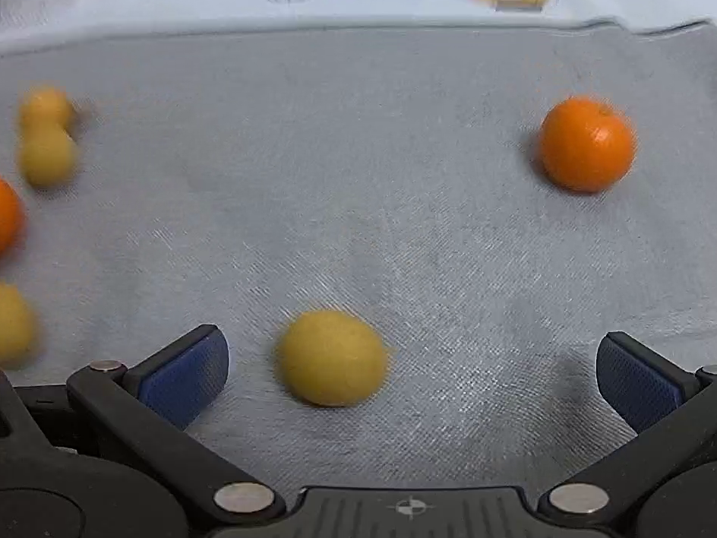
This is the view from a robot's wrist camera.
Suppose the tan round fruit near 48,152 leans over sideways onto the yellow-green round fruit near 332,357. Which side of the tan round fruit near 48,152 should be propped, right or left, camera's view?
=> right
Which border of the frame, left or right, lies furthest from the tan round fruit near 48,152?
=> right
